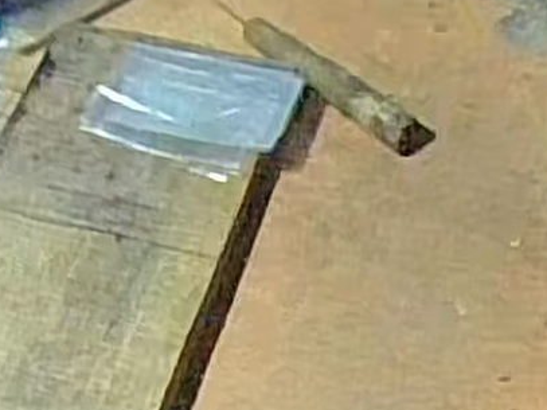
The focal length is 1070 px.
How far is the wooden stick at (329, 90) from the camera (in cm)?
68.4
